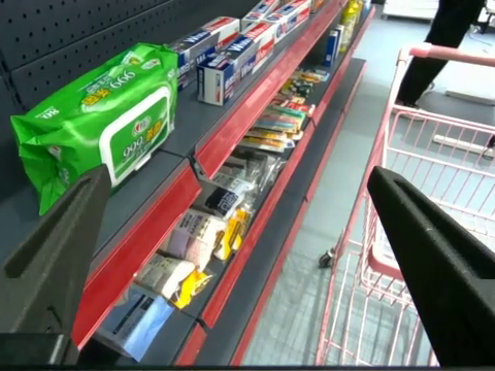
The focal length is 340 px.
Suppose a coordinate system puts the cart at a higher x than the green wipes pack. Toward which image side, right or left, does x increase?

right

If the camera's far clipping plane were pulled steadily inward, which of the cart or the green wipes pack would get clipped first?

the cart

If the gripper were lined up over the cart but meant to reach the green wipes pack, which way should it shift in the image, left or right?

left

